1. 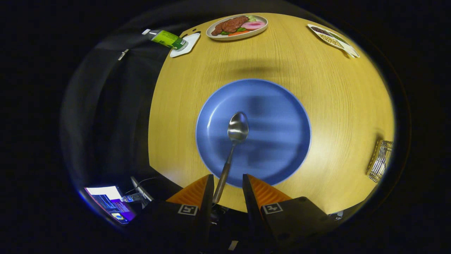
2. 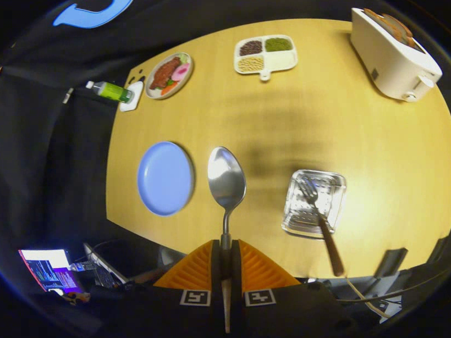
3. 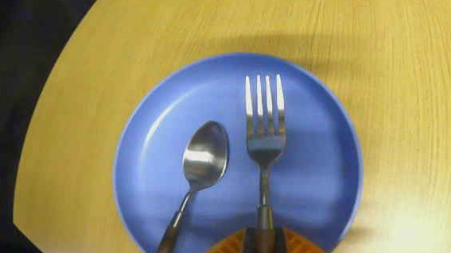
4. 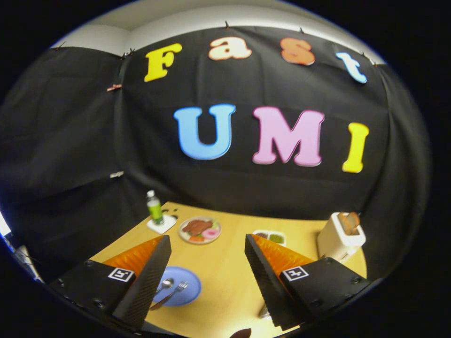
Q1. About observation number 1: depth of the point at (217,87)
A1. The distance between the lens and the point at (217,87) is 244 mm.

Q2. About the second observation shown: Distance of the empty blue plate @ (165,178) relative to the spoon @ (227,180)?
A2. The 3D distance between the spoon @ (227,180) and the empty blue plate @ (165,178) comes to 341 mm.

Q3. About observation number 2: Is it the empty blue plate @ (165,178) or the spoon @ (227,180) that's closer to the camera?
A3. Of the two, the empty blue plate @ (165,178) and the spoon @ (227,180), the one nearest the camera is the spoon.

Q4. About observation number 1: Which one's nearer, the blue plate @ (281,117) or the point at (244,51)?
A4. Depth-wise, of the blue plate @ (281,117) and the point at (244,51), the nearer is the blue plate @ (281,117).

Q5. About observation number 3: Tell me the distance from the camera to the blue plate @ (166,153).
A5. The blue plate @ (166,153) has a depth from the camera of 233 mm.

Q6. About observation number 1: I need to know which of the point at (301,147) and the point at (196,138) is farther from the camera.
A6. Seen from the camera, of the point at (301,147) and the point at (196,138) the further one is the point at (196,138).

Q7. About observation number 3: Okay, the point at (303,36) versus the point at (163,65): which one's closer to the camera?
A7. Of the point at (303,36) and the point at (163,65), the camera is closer to the point at (303,36).

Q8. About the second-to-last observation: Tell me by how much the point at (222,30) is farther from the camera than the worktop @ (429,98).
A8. From the camera, the point at (222,30) is more distant than the worktop @ (429,98) by 106 mm.

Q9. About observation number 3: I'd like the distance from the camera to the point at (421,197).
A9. The camera sees the point at (421,197) at a depth of 148 mm.

